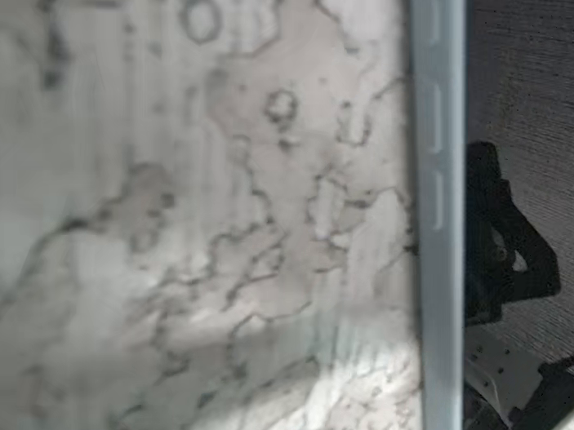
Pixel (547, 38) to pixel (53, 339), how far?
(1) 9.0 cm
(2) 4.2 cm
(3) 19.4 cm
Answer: 1
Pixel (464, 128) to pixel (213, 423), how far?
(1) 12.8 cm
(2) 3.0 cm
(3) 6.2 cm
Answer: 3
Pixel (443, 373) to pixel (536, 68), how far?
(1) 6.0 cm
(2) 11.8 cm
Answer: 1
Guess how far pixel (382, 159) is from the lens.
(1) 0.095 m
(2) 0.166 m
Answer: 1
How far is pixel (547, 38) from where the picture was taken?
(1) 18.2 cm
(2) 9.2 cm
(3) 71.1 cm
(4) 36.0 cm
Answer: 2
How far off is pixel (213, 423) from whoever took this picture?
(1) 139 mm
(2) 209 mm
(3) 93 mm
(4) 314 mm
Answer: 3
